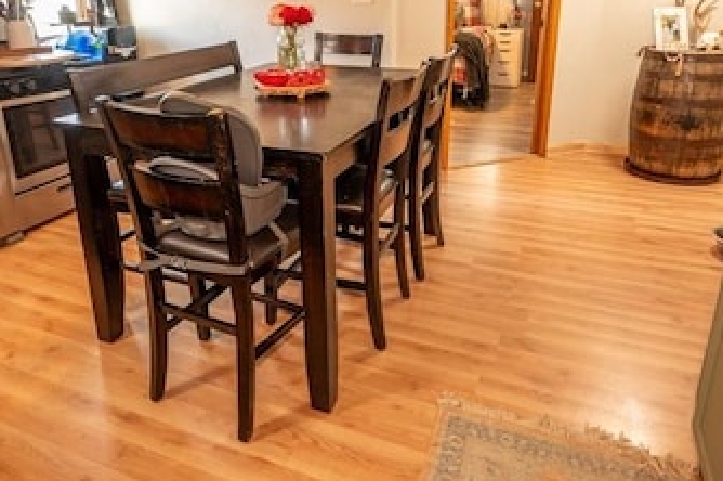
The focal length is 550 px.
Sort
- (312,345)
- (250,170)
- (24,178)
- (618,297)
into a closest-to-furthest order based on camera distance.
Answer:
(250,170) → (312,345) → (618,297) → (24,178)

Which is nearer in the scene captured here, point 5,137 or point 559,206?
point 5,137

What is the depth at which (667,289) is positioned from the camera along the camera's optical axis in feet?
8.30

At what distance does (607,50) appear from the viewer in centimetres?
397

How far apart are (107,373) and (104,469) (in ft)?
1.43

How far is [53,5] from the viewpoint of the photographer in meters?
3.69

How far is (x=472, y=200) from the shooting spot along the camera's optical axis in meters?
3.47

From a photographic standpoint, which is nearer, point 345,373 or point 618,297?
point 345,373

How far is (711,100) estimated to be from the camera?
3343 mm

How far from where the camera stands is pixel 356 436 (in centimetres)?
179

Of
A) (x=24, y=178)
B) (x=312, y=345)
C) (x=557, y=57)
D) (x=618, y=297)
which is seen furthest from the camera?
(x=557, y=57)

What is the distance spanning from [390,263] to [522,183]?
147 centimetres

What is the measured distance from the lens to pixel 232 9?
3.69 m

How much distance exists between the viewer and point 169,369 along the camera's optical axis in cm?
207

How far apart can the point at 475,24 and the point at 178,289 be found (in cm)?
588

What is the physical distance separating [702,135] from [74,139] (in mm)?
3542

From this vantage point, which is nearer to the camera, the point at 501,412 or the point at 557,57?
the point at 501,412

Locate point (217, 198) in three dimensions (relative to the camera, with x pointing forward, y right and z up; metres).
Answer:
(1.40, -0.37, 0.12)

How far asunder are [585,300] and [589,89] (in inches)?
90.7

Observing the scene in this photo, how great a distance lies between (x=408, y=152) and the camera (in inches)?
85.1

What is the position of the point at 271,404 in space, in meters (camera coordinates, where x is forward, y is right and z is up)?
(1.91, -0.30, -0.52)

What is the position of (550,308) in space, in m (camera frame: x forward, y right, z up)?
(2.40, 0.79, -0.26)

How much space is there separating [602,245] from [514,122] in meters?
2.52
